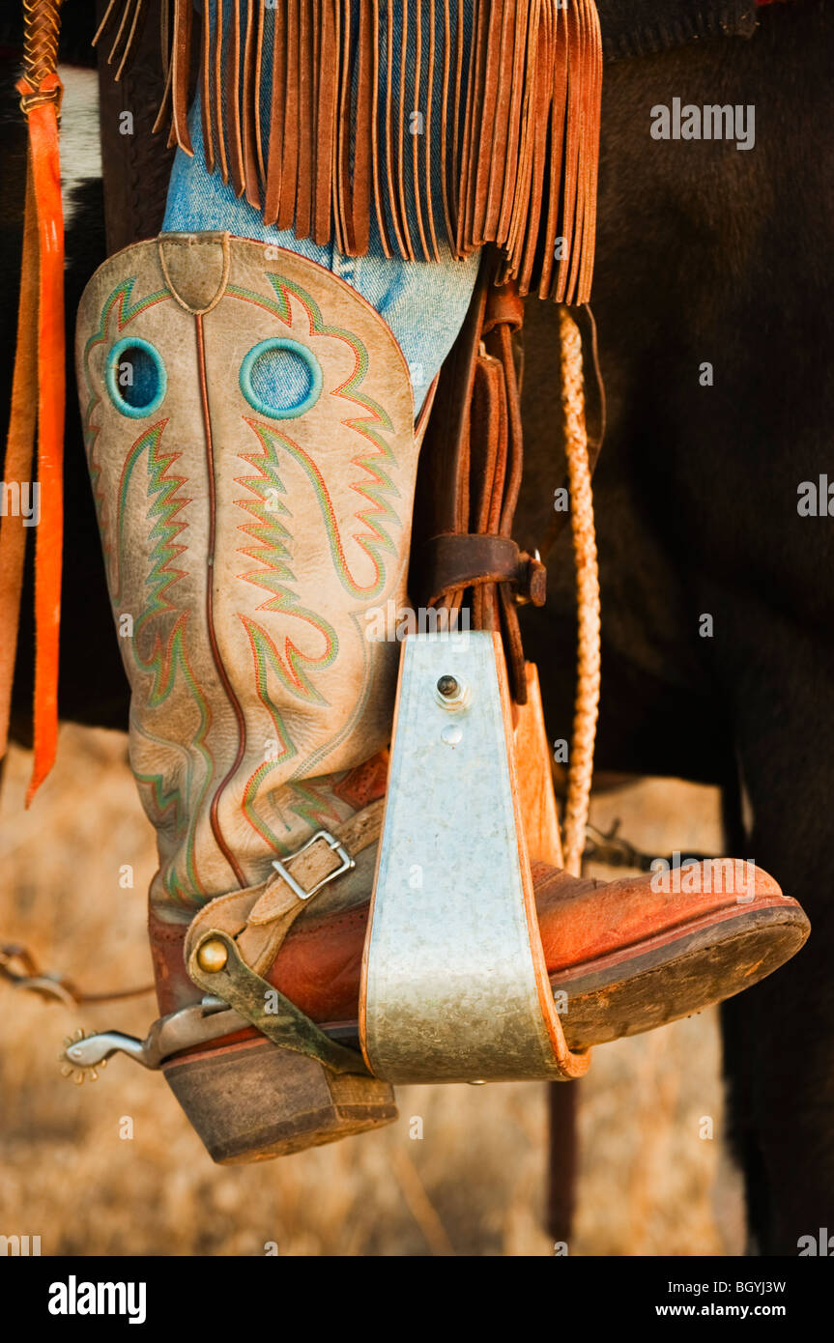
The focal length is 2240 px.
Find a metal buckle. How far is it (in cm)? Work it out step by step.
Position in the image: (324, 880)
Edges: (286, 881), (344, 847)
Span in pixels = √((344 - 286)² + (881 - 847)²) = 67 px
Real span ≈ 3.0 cm
Depth = focal length · real span / span in pixels = 2240 · 3.0 / 67 = 100.3 cm
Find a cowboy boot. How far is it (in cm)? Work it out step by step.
Position in the image: (300, 678)
Edges: (152, 242), (387, 1115)
Span in pixels = √((387 - 152)² + (1115 - 242)²) = 904 px
Real span ≈ 40.3 cm
Depth = focal length · real span / span in pixels = 2240 · 40.3 / 904 = 99.9 cm
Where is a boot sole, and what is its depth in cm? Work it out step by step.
Position in the image: (677, 974)
Edges: (561, 1019), (809, 923)
Span in pixels = √((809 - 561)² + (1019 - 923)²) = 266 px
Real span ≈ 11.5 cm
Depth = focal length · real span / span in pixels = 2240 · 11.5 / 266 = 96.8 cm
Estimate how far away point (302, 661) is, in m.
0.994
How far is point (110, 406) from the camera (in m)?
1.015
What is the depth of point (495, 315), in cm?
105.3
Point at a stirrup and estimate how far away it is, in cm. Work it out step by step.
Position in the image: (457, 885)
Edges: (445, 631), (465, 1078)
Span in pixels = √((465 - 445)² + (1078 - 631)²) = 447 px
Real span ≈ 19.2 cm
Depth = focal length · real span / span in pixels = 2240 · 19.2 / 447 = 96.2 cm
